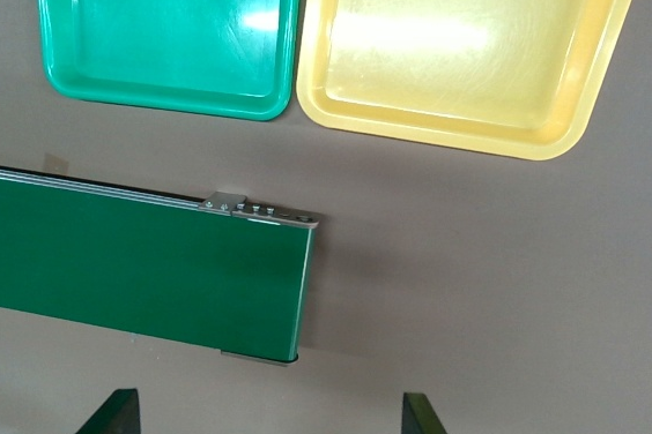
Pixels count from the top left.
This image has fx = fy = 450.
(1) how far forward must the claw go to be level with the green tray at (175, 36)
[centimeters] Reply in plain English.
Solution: The along-axis distance from the fingertips to the green tray at (175, 36) works out to 30.9 centimeters.
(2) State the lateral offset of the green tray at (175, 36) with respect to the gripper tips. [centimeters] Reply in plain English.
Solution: The left/right gap between the gripper fingers and the green tray at (175, 36) measures 11.5 centimeters left.
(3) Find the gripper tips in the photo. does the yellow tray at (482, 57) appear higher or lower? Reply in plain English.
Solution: In the photo, the yellow tray at (482, 57) appears higher than the gripper tips.
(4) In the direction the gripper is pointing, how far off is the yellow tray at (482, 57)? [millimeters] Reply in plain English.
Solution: The approach depth from the fingertips to the yellow tray at (482, 57) is about 272 millimeters.
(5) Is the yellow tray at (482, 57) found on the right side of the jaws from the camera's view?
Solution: yep
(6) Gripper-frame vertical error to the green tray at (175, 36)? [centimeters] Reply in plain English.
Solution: In gripper coordinates, the vertical correction needed to align with the green tray at (175, 36) is 23.0 centimeters up.
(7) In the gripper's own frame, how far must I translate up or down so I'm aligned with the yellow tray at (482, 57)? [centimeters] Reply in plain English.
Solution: The gripper's vertical error to the yellow tray at (482, 57), expressed in its own frame, is 20.0 centimeters up.
